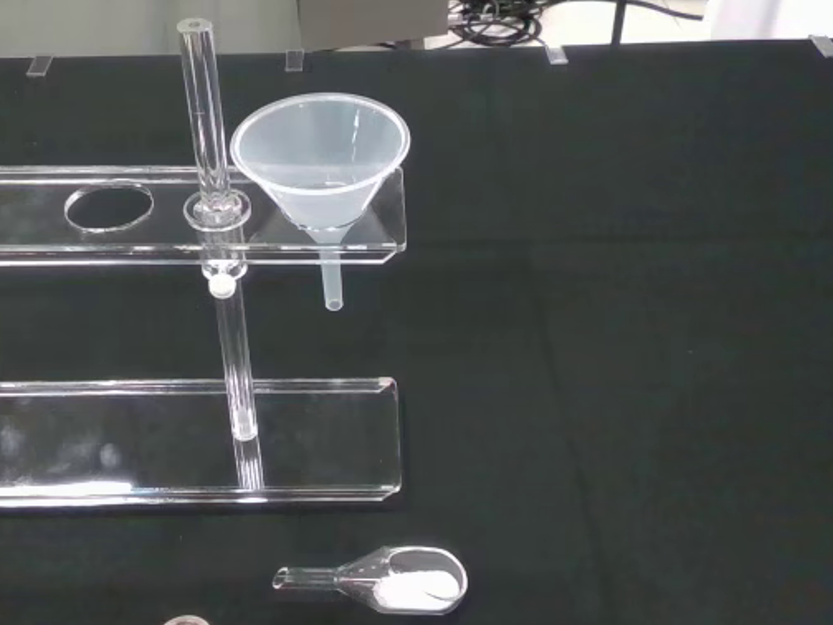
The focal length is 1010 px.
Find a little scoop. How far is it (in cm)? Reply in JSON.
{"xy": [380, 581], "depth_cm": 54.8}
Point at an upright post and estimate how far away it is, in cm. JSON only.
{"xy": [207, 121], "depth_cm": 49.3}
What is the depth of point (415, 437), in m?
0.65
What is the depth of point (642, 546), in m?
0.59
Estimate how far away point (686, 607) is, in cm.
55.7
